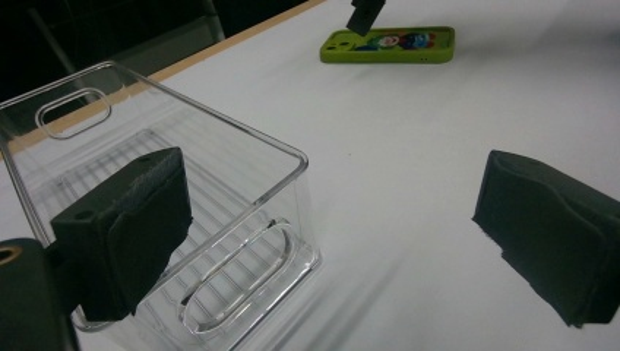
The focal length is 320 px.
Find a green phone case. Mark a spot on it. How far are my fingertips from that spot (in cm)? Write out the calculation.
Where the fingertips would meet: at (338, 181), depth ≈ 11.2 cm
Green phone case: at (423, 44), depth ≈ 35.5 cm
Forward = object depth - fingertip depth = 35.5 - 11.2 = 24.3 cm
Right of the fingertips ≈ 11.8 cm
Down from the fingertips ≈ -14.9 cm
Distance = √(forward² + right² + down²) = √(24.3² + 11.8² + (-14.9)²) = 30.9 cm
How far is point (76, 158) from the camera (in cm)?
28.8
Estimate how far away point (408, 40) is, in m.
0.369
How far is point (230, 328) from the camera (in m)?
0.148
